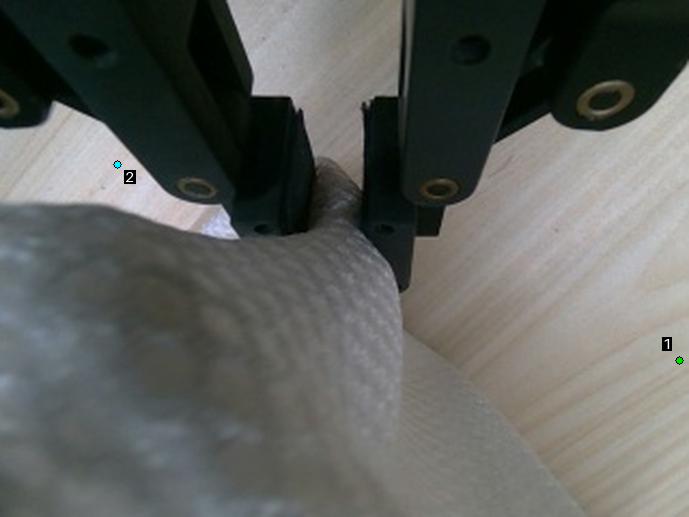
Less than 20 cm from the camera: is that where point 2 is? Yes
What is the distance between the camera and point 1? 14.5 cm
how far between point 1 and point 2 19.1 cm
